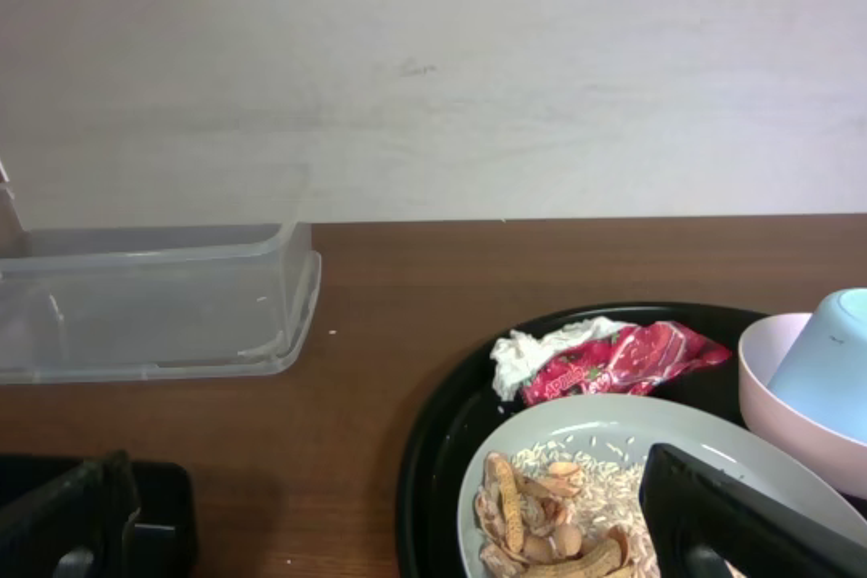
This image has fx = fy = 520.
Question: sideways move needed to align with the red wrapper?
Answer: right by 0.150 m

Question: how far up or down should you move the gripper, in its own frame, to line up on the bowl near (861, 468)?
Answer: down by 0.114 m

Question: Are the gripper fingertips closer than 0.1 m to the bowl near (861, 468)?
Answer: nope

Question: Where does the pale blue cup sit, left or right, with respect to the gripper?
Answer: right

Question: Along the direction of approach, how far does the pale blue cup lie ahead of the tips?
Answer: 0.148 m

